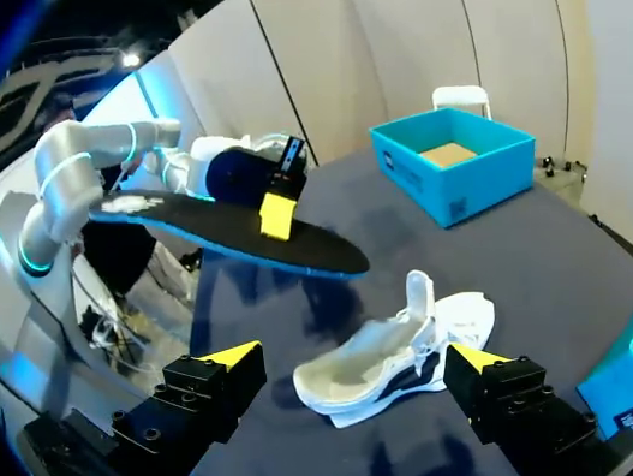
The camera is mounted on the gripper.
Nearer to camera: the surface at <436, 410>, or the surface at <530, 125>? Answer: The surface at <436, 410>, I think.
How far away does the surface at <327, 293> sit from the point where this was shot (centimetres)? Answer: 48.2cm or so.
Find the depth of the surface at <262, 72>. [centimetres] Answer: Its depth is about 145.3cm.
How far is the surface at <488, 212> from where the picture was taken (centimetres)? Answer: It's roughly 46.9cm from the lens.
between the surface at <398, 387> and the surface at <193, 402> which is further from camera Answer: The surface at <398, 387>, it's more distant.
